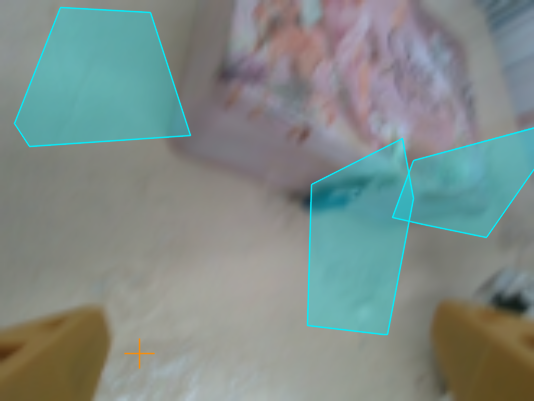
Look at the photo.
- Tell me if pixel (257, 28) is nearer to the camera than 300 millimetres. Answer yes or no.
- Yes
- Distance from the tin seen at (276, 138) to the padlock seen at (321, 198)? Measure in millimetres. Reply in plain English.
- Somewhere around 79 millimetres.
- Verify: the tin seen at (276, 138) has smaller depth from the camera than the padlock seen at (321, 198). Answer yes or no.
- Yes
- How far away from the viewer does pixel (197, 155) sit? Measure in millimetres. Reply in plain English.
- The camera is 212 millimetres from pixel (197, 155).
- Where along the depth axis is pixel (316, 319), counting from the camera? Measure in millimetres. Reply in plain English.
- Estimated at 246 millimetres.
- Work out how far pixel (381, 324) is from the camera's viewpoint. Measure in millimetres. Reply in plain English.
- Depth: 284 millimetres.
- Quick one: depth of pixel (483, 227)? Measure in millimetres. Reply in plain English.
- About 436 millimetres.
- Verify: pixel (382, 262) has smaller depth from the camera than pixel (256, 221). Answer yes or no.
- No
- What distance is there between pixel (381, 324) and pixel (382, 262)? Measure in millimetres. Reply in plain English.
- Close to 55 millimetres.
